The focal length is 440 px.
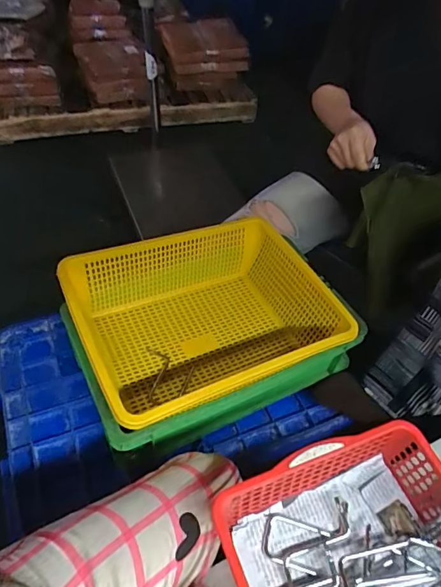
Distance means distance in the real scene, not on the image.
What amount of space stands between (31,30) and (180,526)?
1823 mm

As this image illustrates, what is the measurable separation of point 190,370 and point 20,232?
1467 millimetres

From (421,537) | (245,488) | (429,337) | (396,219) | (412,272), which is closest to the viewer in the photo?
(245,488)

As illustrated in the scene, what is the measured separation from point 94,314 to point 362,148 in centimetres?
50.8

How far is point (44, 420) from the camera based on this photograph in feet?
2.327

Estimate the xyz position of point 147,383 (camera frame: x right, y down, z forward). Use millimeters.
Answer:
(-113, 140, 681)

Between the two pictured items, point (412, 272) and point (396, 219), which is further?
point (412, 272)

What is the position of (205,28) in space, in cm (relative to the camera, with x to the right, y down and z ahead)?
(-6.5, -114.5, 189.4)

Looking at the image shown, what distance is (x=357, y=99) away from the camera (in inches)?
36.35

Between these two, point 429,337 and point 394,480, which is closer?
point 394,480

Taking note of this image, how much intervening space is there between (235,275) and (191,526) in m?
0.488

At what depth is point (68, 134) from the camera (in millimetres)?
1860

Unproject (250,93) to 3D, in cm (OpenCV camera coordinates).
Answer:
(12.6, -84.7, 185.6)

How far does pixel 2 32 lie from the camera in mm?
1708

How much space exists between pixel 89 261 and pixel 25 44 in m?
1.465

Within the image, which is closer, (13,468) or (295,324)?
(13,468)

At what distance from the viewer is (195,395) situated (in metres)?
0.542

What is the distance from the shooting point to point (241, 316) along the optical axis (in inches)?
32.02

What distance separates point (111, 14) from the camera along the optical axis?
183.6 centimetres

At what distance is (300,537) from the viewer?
500 millimetres

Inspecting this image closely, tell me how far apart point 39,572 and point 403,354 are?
54.9cm

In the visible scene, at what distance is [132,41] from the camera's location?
74.75 inches

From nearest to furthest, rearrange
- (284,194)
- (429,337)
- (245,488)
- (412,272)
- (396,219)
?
1. (245,488)
2. (429,337)
3. (396,219)
4. (412,272)
5. (284,194)
